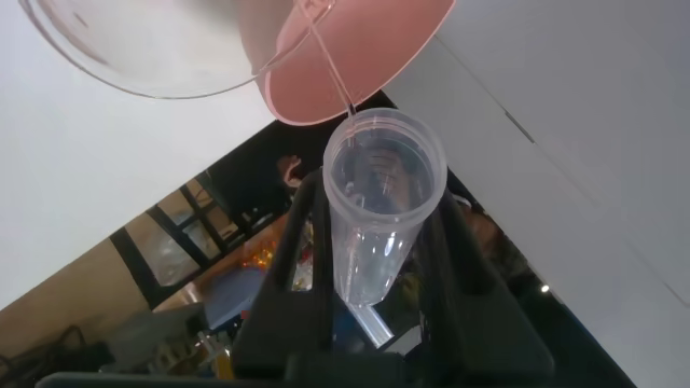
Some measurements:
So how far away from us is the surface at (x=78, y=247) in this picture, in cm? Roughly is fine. about 34 cm
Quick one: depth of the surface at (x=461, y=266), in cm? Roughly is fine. about 9 cm
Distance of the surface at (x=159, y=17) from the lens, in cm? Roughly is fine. about 19 cm
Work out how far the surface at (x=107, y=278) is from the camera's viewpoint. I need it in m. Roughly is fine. about 1.54 m
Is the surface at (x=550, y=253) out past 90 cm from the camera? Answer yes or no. no
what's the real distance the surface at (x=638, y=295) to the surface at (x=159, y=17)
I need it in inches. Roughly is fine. about 19 in
